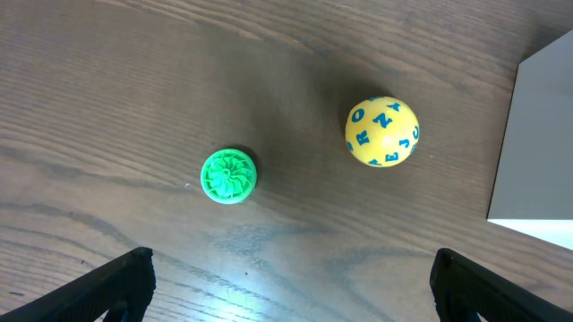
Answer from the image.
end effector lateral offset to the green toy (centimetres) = left by 5.4
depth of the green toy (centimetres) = 26.9
